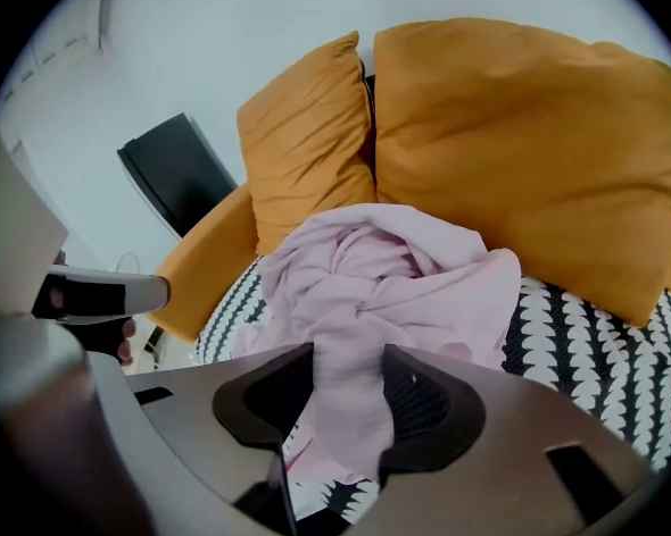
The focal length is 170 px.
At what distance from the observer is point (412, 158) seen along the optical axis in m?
0.196

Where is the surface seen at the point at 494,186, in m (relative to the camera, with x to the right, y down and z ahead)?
(0.170, -0.088, 0.131)

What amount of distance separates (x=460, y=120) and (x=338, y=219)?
0.590ft

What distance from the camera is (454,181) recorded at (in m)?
0.165

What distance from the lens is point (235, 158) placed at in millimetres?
717

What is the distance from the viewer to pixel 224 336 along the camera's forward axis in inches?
13.41

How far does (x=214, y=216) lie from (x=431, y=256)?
1.703 ft

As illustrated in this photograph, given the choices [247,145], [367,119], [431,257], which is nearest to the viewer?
[431,257]

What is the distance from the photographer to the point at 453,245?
0.397 feet

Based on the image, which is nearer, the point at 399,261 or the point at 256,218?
the point at 399,261

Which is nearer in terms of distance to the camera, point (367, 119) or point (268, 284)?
point (268, 284)

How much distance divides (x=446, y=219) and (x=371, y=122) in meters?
0.231

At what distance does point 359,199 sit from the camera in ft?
0.965

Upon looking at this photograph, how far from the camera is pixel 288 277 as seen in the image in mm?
154

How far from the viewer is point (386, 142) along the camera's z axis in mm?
220

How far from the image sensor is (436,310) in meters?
0.104

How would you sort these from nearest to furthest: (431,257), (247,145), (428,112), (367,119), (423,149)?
(431,257) → (428,112) → (423,149) → (367,119) → (247,145)

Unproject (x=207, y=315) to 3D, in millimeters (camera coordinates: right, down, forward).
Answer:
(-367, 135, 425)

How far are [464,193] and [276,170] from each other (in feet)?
1.056

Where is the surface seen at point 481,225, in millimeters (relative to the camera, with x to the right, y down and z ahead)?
(174, -51, 161)

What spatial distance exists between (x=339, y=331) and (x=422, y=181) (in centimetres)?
21.6

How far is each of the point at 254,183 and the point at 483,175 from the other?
0.432 metres

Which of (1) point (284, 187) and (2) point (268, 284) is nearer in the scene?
(2) point (268, 284)
